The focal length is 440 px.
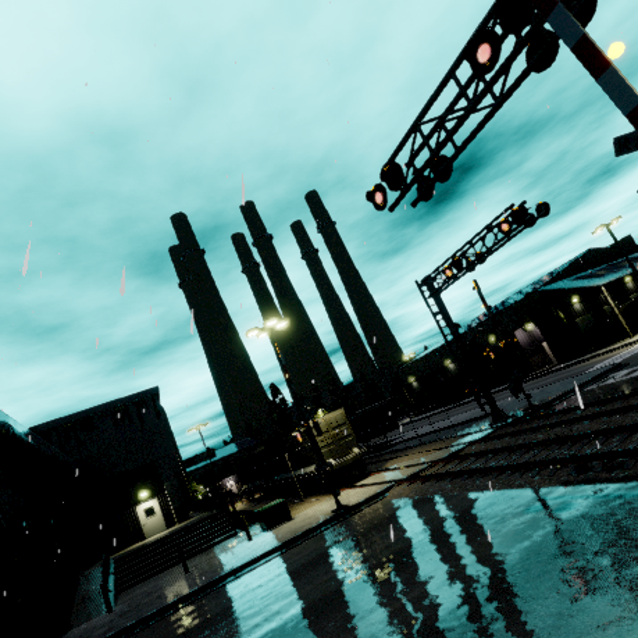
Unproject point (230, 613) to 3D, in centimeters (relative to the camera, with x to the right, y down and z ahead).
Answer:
(-243, 803, 1157)

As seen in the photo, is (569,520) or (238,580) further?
(238,580)

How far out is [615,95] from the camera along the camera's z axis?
623 cm

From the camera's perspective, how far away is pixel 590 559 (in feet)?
22.1

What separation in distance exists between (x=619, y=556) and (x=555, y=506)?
3.08 metres

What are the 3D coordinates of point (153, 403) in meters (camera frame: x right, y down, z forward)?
(-18.75, 9.77, 49.17)

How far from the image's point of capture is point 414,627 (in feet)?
22.5

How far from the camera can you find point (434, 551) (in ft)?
32.2

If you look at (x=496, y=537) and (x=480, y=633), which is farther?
(x=496, y=537)

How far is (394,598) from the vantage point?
8254mm

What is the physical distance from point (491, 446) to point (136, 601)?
53.0ft

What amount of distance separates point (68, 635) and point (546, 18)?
23.3 metres

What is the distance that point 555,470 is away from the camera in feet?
37.6

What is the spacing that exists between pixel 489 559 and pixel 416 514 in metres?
5.55

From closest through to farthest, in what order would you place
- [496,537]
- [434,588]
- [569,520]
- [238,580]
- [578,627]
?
[578,627] → [434,588] → [569,520] → [496,537] → [238,580]

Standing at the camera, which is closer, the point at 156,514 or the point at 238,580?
the point at 238,580

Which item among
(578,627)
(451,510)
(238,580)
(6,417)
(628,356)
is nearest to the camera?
(578,627)

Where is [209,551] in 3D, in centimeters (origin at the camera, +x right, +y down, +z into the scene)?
(-593, 1256, 2308)

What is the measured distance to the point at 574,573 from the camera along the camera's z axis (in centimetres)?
653

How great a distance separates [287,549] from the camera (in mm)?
16112

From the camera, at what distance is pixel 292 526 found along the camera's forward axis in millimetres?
19395

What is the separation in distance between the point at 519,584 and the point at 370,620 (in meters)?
2.69

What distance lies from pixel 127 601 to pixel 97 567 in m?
6.49
